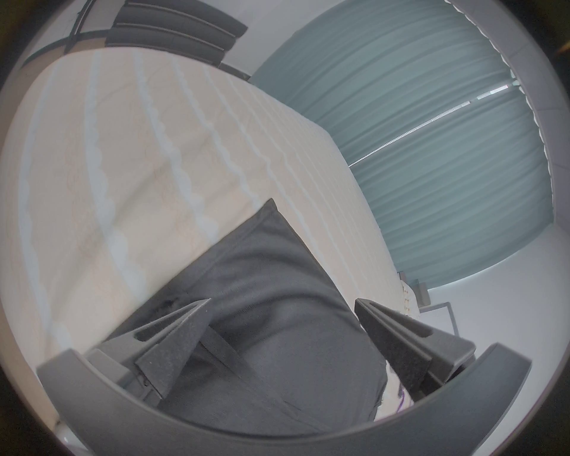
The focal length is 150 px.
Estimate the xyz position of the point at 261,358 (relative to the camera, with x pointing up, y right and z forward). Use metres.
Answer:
(-0.128, -0.023, 0.122)

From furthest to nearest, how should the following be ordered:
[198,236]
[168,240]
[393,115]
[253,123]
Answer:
1. [393,115]
2. [253,123]
3. [198,236]
4. [168,240]

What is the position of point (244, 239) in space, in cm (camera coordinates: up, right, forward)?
(-1.2, -4.3, 15.9)

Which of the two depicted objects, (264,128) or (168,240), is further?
(264,128)

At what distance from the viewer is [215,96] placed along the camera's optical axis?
21.9 cm

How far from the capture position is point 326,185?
0.45 m

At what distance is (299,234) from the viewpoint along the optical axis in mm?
248

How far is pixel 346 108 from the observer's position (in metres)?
1.19

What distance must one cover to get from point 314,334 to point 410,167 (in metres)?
1.61

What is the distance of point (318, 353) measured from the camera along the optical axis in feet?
0.58

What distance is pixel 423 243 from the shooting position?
1291 millimetres

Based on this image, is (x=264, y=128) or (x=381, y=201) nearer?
(x=264, y=128)

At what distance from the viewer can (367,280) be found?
0.44 metres

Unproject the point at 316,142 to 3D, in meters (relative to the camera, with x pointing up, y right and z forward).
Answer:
(0.374, 0.139, 0.614)

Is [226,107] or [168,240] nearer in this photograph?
[168,240]

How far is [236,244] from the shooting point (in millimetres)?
151

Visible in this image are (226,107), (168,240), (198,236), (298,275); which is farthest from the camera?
(226,107)

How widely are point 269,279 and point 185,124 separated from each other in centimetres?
22.3

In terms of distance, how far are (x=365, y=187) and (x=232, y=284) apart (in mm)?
1597

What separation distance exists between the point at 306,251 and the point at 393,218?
1579 millimetres

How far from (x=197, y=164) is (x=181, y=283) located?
0.416 ft

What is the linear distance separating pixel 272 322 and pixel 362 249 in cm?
44.8

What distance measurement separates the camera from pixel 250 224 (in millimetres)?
173
